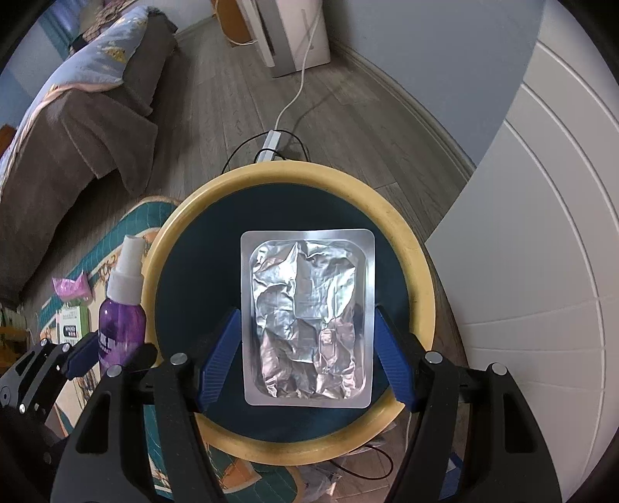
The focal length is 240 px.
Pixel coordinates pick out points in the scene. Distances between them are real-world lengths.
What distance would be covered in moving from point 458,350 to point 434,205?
29.8 cm

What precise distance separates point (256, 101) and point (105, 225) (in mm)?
699

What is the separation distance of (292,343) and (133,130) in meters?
0.830

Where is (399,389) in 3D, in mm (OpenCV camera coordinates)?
(35, 50, 73)

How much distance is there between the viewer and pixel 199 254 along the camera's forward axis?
0.767 feet

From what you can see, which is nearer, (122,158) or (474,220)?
(474,220)

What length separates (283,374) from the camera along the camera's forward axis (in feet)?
0.356

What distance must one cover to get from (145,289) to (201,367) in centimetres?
16.5

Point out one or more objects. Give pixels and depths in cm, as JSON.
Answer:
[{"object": "foil pack", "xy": [308, 317], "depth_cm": 10.8}, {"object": "bin", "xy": [410, 248], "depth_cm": 16.4}]

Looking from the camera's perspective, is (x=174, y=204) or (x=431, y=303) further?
(x=174, y=204)

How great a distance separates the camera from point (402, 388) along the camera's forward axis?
71mm

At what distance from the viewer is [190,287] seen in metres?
0.235

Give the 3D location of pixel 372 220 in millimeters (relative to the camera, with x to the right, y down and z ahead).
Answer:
(54, -27, 186)

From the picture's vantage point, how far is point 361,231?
11.2 centimetres

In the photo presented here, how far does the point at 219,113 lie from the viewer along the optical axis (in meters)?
0.684

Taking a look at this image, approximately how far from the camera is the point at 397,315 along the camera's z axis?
18.0 cm

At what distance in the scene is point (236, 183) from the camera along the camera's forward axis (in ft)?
0.686
